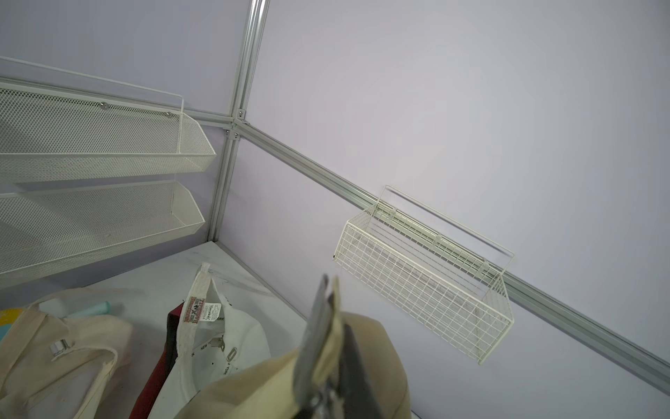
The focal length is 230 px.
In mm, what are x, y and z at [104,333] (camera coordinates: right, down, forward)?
(-397, 212, 410)

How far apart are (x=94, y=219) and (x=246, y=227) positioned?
1.183ft

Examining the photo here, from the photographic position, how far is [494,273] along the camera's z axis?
434 millimetres

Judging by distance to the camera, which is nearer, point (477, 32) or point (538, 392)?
point (477, 32)

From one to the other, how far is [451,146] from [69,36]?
2.224ft

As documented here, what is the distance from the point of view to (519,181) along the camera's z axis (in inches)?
15.87

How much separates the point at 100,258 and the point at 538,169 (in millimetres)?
802

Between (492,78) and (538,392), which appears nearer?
(492,78)

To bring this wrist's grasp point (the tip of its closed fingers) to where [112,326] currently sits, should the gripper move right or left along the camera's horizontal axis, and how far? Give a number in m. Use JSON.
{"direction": "left", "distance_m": 0.391}

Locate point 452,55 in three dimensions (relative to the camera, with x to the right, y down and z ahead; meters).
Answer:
(0.219, -0.250, 0.422)

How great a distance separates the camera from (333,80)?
1.786ft

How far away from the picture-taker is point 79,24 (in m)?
0.386

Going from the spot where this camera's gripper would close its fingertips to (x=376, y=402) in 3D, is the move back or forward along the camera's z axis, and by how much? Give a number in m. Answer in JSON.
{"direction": "back", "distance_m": 0.035}

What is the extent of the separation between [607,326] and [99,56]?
0.974 m

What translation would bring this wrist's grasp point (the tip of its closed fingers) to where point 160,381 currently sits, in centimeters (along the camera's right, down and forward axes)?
(-26.8, 20.9, 27.3)

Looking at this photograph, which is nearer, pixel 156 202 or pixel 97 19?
pixel 97 19

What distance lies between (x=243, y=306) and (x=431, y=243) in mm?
512

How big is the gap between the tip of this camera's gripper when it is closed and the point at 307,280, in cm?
61.4

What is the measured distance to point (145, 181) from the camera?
1.834ft

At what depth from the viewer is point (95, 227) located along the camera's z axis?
0.507 m

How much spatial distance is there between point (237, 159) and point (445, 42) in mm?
614

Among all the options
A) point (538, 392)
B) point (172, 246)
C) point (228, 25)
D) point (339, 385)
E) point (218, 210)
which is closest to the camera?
point (339, 385)

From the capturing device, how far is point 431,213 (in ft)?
1.580

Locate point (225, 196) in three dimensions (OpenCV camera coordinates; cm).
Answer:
(-35.6, -2.6, 79.6)

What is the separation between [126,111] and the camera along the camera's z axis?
469 mm

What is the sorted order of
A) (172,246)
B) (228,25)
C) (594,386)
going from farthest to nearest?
(172,246), (228,25), (594,386)

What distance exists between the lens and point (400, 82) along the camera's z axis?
1.550 ft
